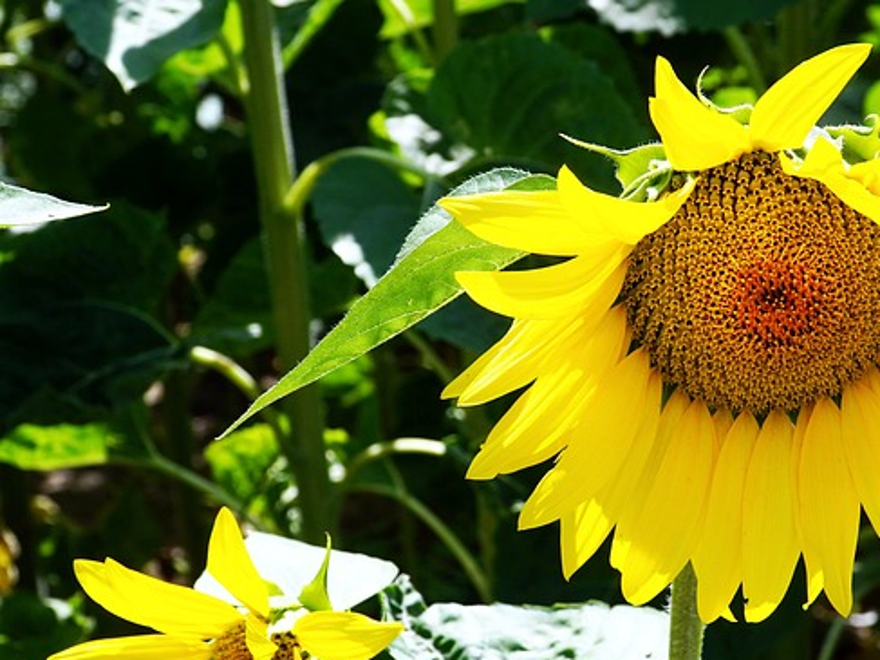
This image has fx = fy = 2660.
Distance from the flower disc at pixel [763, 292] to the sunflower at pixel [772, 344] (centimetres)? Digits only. 1.9
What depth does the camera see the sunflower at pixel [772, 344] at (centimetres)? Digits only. 88.8
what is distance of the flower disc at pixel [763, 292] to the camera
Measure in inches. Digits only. 34.6
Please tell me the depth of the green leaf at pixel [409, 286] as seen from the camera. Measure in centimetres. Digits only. 84.7
